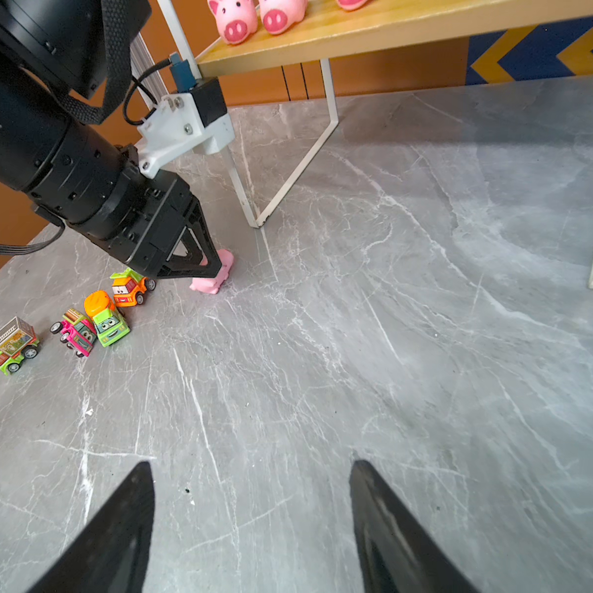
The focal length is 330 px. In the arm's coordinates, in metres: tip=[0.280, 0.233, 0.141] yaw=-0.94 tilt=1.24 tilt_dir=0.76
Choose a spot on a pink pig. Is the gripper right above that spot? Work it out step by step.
Pink pig: pixel (238, 27)
Spot straight below the gripper: (331, 545)
Error right in the picture ≈ 0.011 m (measured parallel to the ground, though from here the point appears left of the landing spot)
Error up in the picture ≈ 0.272 m
Picture right, in the arm's axes = (cos(yaw), sin(yaw)) = (cos(-0.94), sin(-0.94)) = (0.590, -0.808)
Picture up, in the arm's axes = (-sin(yaw), cos(yaw)) = (0.808, 0.590)
Move = error right × picture right + error up × picture up = 0.011 × (0.590, -0.808) + 0.272 × (0.808, 0.590) = (0.226, 0.152) m
Target = tip + move = (0.280, 0.233) + (0.226, 0.152) = (0.506, 0.385) m
Distance to move = √(0.226² + 0.152²) = 0.272 m
Lined up (within 0.02 m)? 0.272 ≥ 0.02, so no
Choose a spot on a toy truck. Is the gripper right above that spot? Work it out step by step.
Toy truck: pixel (17, 340)
Spot straight below the gripper: (331, 545)
Error right in the picture ≈ -0.309 m
Error up in the picture ≈ 0.184 m
Picture right, in the arm's axes = (cos(yaw), sin(yaw)) = (cos(-0.94), sin(-0.94)) = (0.590, -0.808)
Picture up, in the arm's axes = (-sin(yaw), cos(yaw)) = (0.808, 0.590)
Move = error right × picture right + error up × picture up = -0.309 × (0.590, -0.808) + 0.184 × (0.808, 0.590) = (-0.034, 0.358) m
Target = tip + move = (0.280, 0.233) + (-0.034, 0.358) = (0.246, 0.591) m
Distance to move = √((-0.034)² + 0.358²) = 0.360 m
Lined up (within 0.02 m)? 0.360 ≥ 0.02, so no
